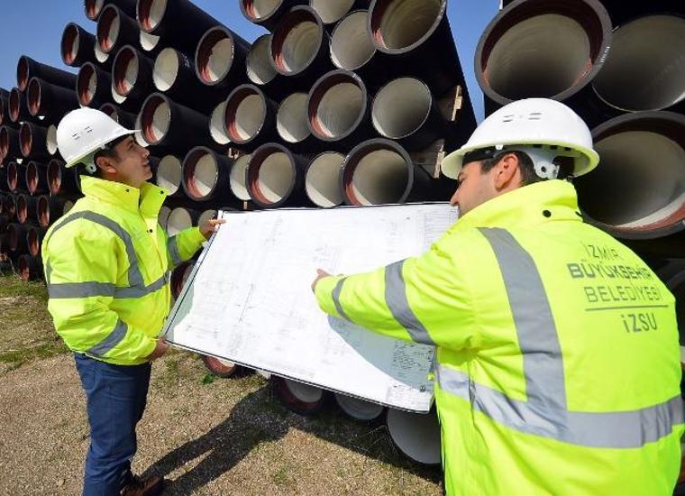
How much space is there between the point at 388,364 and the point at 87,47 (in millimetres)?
4968

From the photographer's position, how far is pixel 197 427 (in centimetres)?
241

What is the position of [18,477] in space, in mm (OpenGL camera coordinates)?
(-1990, -1409, -2059)

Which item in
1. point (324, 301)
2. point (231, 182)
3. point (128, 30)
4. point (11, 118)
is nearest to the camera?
point (324, 301)

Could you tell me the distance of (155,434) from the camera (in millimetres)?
2346

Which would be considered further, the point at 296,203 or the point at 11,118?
the point at 11,118

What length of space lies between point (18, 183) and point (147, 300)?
5332 millimetres

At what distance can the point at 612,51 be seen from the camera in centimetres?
168

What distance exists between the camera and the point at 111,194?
1543mm

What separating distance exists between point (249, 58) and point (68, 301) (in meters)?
2.39

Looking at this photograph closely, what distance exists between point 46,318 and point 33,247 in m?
1.68

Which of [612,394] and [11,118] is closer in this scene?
[612,394]

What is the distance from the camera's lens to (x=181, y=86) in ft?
10.3

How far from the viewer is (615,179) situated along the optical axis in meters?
1.64

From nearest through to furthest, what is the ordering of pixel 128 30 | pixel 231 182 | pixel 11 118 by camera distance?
1. pixel 231 182
2. pixel 128 30
3. pixel 11 118

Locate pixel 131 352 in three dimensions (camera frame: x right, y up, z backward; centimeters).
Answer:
(-91, -45, -144)

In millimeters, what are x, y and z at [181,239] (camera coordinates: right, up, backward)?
(-1019, 54, -2123)

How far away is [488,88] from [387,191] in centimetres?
93

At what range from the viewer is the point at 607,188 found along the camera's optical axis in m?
1.69

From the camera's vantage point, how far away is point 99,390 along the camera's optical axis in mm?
1532

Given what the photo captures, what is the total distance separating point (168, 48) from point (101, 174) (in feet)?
7.32

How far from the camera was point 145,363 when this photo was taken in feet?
5.69

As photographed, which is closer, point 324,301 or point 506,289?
point 506,289
